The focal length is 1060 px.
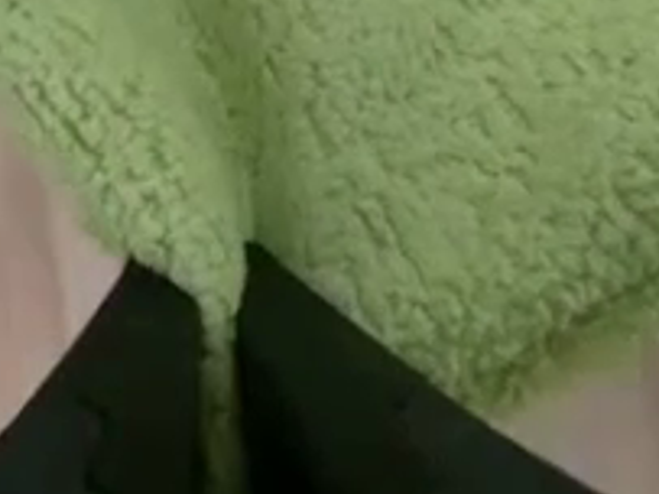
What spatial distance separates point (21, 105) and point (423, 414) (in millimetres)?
50

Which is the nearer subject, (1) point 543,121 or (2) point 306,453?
(2) point 306,453

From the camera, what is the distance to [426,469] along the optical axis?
0.220 feet

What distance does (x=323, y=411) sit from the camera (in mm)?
73

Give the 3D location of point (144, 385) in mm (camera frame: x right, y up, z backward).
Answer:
(-13, -10, -74)

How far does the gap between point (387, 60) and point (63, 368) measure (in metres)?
0.067

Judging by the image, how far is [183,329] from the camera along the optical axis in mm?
84

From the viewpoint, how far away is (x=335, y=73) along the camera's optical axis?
13.0 cm

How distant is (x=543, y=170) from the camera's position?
0.125 m

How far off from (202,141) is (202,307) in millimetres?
21

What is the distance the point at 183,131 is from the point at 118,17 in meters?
0.014

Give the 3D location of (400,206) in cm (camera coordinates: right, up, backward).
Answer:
(0.8, 0.5, -12.8)

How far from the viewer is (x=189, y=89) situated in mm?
109

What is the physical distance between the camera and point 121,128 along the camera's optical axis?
99 millimetres

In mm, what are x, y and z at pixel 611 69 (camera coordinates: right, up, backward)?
(30, 20, -123)

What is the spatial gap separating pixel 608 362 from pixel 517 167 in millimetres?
26

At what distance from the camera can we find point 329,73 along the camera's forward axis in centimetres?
13.0

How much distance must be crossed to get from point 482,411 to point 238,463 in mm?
49

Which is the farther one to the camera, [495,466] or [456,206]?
[456,206]

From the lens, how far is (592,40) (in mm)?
123
